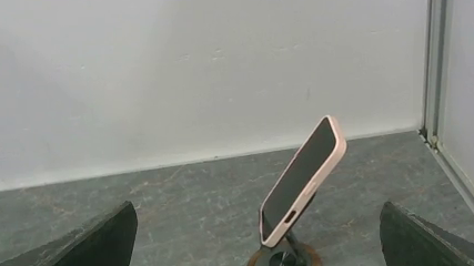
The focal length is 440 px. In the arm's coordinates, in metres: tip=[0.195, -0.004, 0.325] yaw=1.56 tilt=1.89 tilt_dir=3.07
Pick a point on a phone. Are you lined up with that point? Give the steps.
Phone: pixel (320, 154)
Spot straight below the gripper: below the picture
Error right in the picture: about 0.040 m
Error up in the picture: about 0.259 m
Picture right, in the arm's axes = (cos(yaw), sin(yaw)) = (cos(1.56), sin(1.56)) = (0.011, 1.000)
Picture up, in the arm's axes = (-sin(yaw), cos(yaw)) = (-1.000, 0.011)
Move = error right * picture right + error up * picture up = 0.040 * (0.011, 1.000) + 0.259 * (-1.000, 0.011) = (-0.259, 0.043) m
Target = tip + move = (0.195, -0.004) + (-0.259, 0.043) = (-0.064, 0.039) m
Length of the move = sqrt((-0.259)^2 + 0.043^2) = 0.263 m
Lined up (within 0.02 m)? 0.263 >= 0.02, so no
